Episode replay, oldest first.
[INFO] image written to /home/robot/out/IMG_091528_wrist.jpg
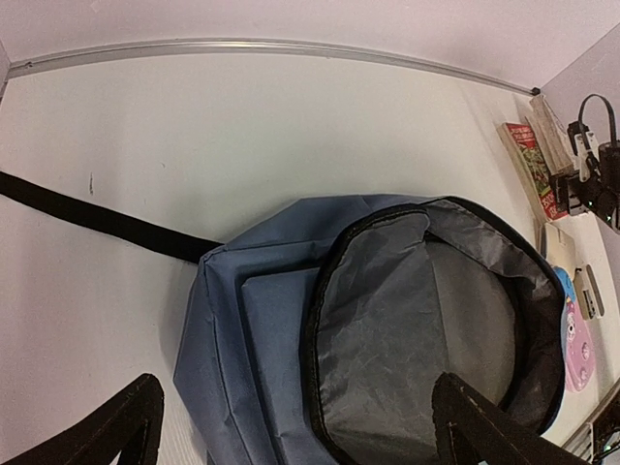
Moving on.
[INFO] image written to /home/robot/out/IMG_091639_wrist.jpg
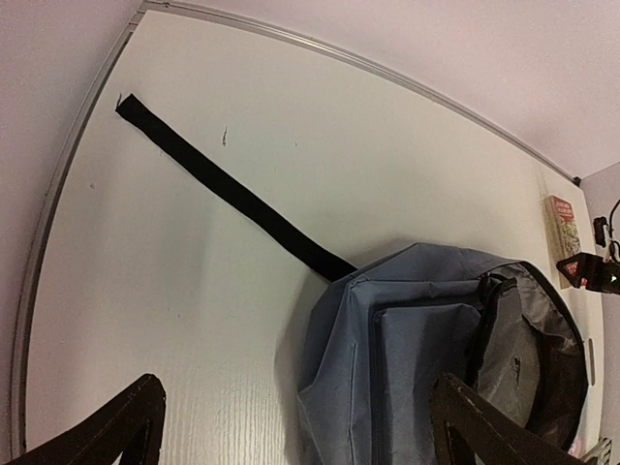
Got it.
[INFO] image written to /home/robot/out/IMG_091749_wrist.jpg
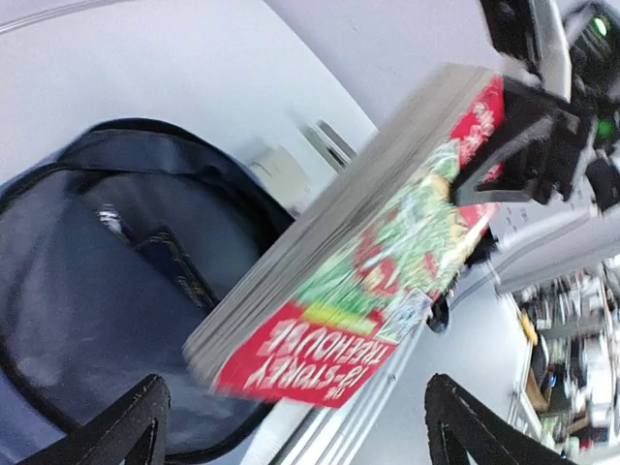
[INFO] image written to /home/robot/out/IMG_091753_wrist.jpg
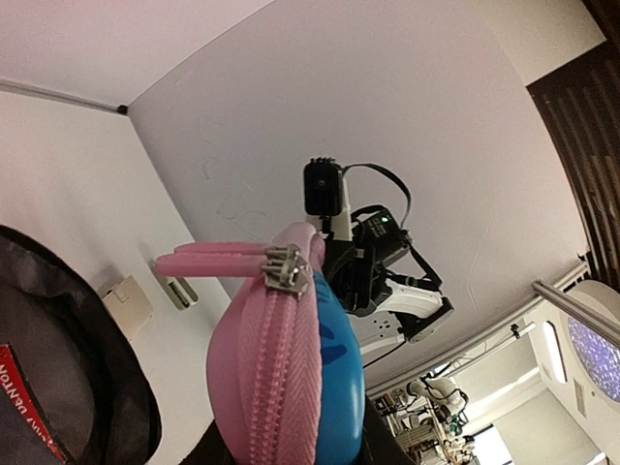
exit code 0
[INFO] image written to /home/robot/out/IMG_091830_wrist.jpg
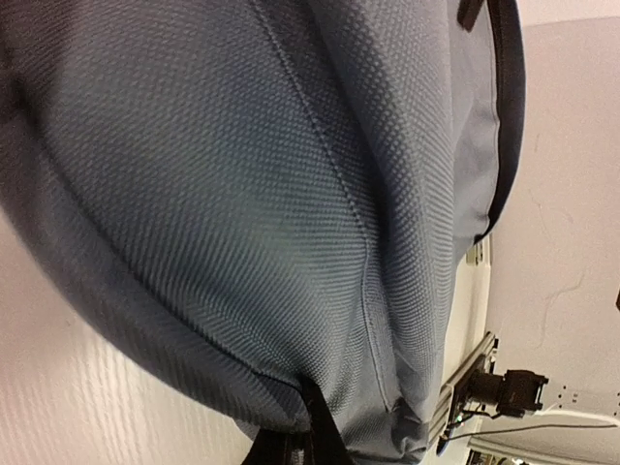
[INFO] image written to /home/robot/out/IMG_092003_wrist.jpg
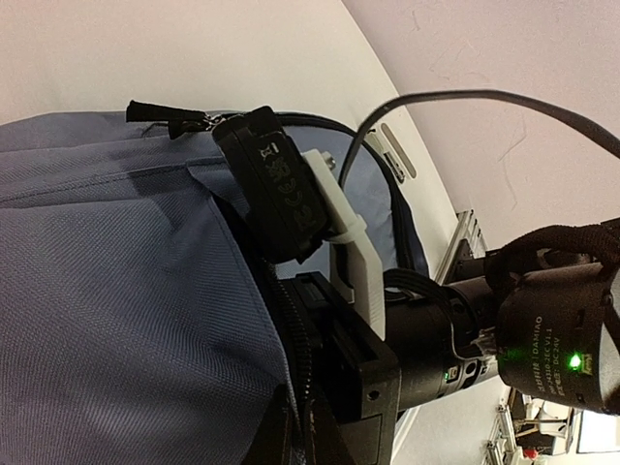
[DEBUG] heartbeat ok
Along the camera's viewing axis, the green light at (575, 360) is 77 millimeters out.
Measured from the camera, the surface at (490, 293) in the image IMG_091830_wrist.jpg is 680 millimeters away.
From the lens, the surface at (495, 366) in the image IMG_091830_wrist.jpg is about 657 millimeters away.
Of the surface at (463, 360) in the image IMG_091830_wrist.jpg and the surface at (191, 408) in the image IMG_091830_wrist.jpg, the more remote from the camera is the surface at (463, 360) in the image IMG_091830_wrist.jpg.
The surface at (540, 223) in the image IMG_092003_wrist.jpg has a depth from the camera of 632 millimeters.
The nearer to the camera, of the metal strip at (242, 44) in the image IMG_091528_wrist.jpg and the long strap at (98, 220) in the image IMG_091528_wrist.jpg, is the long strap.
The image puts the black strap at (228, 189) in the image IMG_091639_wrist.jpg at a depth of 326 millimeters.
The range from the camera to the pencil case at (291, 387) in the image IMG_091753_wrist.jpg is 62 millimeters.
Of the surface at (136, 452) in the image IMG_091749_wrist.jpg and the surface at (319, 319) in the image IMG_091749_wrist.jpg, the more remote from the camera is the surface at (319, 319) in the image IMG_091749_wrist.jpg.
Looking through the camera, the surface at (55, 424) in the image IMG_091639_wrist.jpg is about 200 millimeters away.
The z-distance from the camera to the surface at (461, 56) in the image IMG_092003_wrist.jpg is 564 millimeters.
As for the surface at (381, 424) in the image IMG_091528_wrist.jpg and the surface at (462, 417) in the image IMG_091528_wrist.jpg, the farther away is the surface at (381, 424) in the image IMG_091528_wrist.jpg.
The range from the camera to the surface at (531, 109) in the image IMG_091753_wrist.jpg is 685 millimeters.
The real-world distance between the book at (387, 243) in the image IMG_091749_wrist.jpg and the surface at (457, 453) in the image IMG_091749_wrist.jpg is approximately 98 millimeters.
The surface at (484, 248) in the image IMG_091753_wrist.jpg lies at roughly 759 millimeters from the camera.
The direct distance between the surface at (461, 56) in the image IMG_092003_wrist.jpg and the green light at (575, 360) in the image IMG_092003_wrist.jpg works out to 669 millimeters.
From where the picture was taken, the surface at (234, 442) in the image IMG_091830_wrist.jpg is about 175 millimeters away.
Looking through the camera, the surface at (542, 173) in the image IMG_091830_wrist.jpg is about 594 millimeters away.
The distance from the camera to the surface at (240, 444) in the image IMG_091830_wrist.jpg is 178 millimeters.
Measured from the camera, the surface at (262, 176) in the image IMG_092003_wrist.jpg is 105 millimeters away.
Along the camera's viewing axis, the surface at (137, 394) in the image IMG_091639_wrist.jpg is 76 millimeters out.
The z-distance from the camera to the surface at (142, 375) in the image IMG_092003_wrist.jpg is 116 millimeters.
